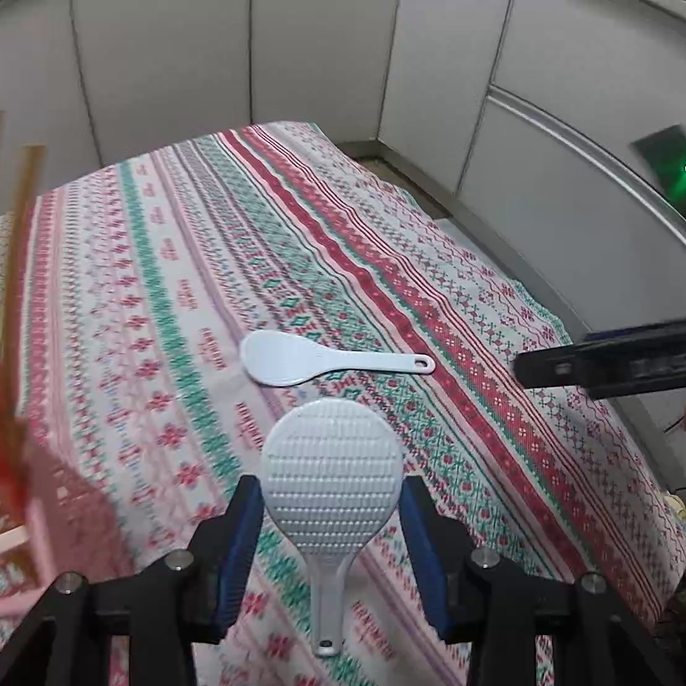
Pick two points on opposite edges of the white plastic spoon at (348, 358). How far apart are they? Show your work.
True size ≈ 13.5 cm
Edges: (240, 358), (431, 358)
Size in pixels = 431 - 240 = 191 px
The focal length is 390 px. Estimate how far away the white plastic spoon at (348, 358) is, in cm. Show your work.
Depth = focal length * true size / size in pixels = 390 * 13.5 / 191 = 27.6 cm
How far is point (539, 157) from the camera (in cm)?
56.0
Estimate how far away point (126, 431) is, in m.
0.229
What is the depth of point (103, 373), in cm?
25.0
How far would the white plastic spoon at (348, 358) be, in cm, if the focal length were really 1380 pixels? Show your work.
Depth = focal length * true size / size in pixels = 1380 * 13.5 / 191 = 97.5 cm
